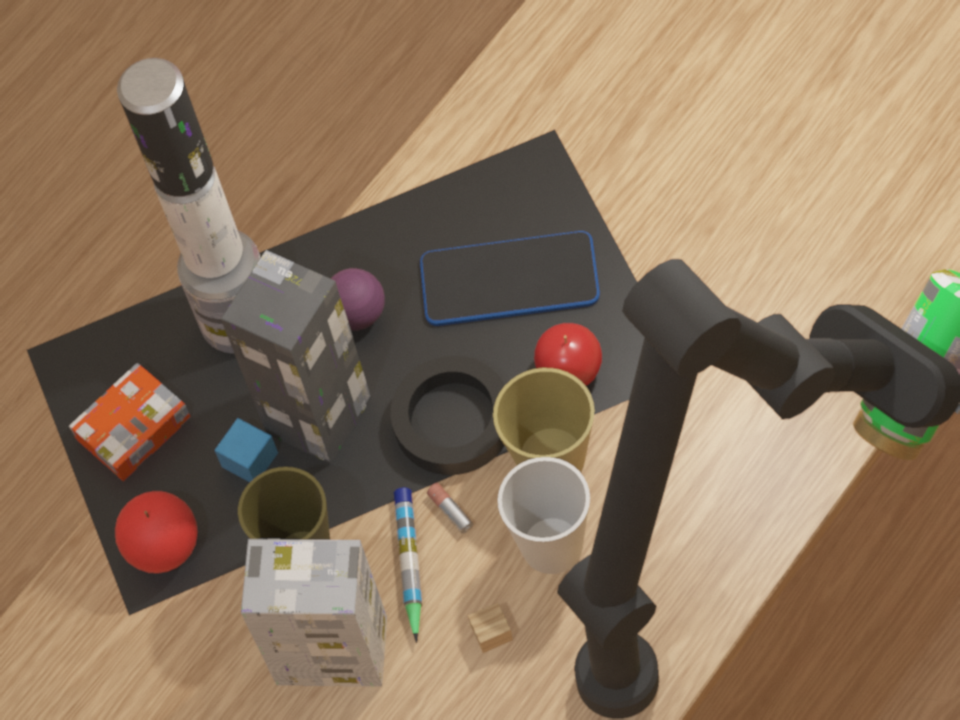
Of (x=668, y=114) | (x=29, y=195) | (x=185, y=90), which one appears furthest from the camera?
(x=29, y=195)

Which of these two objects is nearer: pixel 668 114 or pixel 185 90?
pixel 185 90

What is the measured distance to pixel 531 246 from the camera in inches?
88.77

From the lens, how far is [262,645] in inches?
78.81

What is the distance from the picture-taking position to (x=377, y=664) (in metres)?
2.049

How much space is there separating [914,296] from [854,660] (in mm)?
817

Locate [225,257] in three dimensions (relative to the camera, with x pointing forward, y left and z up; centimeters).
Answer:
(212.9, 22.2, 9.0)

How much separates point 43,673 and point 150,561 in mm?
136

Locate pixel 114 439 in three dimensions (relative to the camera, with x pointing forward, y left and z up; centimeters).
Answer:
(218.0, 32.7, -7.1)

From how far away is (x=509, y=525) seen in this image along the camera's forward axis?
202.8cm

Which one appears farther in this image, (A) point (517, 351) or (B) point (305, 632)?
(A) point (517, 351)

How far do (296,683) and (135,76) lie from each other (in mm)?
535

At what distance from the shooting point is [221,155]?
3.327 meters

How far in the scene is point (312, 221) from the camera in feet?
10.706

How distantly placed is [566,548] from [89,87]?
1.579 metres

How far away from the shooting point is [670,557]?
210.6 cm

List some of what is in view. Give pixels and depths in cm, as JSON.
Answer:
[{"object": "block", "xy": [246, 450], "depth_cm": 215.3}]

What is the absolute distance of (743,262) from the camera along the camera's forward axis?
87.98 inches
